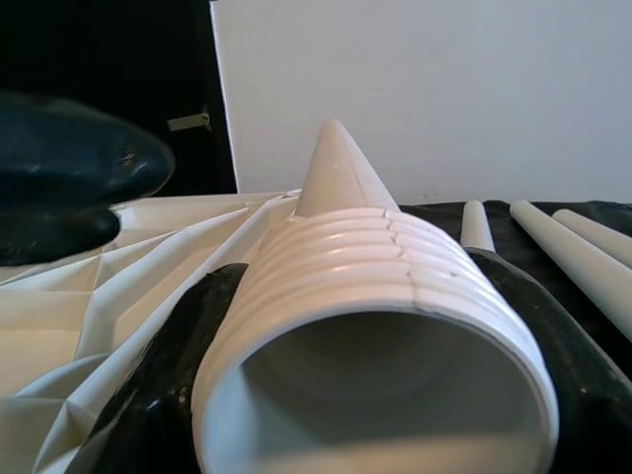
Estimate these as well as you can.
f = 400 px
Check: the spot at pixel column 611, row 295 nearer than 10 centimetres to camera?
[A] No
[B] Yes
A

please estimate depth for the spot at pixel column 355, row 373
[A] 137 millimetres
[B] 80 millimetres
B

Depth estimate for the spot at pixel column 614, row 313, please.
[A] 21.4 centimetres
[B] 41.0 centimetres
A

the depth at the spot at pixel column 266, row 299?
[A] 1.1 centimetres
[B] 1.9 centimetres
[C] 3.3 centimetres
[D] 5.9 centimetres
D

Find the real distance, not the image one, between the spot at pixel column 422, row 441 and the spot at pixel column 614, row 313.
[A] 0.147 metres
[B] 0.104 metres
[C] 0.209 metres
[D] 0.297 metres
C

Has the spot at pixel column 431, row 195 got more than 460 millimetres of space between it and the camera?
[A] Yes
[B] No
A

